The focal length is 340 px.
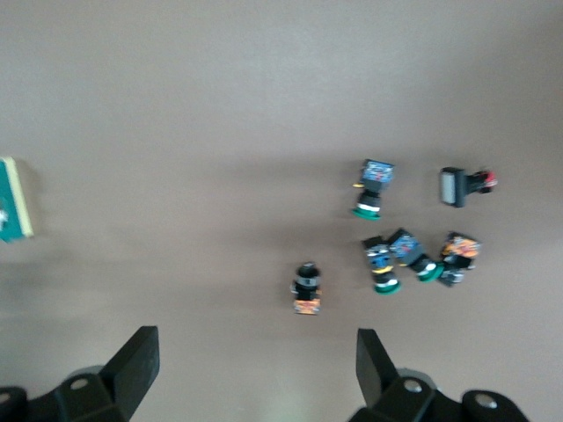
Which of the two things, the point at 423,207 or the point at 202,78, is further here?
the point at 423,207

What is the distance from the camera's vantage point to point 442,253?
0.492 metres

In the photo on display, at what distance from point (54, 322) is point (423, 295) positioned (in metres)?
0.613

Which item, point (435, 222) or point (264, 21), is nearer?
point (264, 21)

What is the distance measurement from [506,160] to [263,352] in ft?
1.531

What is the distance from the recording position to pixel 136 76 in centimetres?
45.5

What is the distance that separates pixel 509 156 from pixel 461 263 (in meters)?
0.158

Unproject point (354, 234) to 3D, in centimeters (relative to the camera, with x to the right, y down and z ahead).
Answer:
(10.4, 3.2, 49.8)

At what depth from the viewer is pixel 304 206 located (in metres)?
0.491

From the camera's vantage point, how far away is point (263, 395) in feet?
1.949

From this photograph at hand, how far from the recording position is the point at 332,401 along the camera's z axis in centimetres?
58.8

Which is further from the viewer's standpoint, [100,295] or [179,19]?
[100,295]

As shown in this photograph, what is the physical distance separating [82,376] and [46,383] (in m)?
0.680

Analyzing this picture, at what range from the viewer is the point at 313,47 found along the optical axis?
431mm

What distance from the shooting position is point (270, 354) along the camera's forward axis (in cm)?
56.8

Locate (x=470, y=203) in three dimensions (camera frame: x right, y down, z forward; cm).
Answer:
(26.1, -1.2, 47.4)

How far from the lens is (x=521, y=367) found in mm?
543

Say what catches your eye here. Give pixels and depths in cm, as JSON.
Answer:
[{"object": "switch", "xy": [13, 198], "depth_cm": 49.8}]
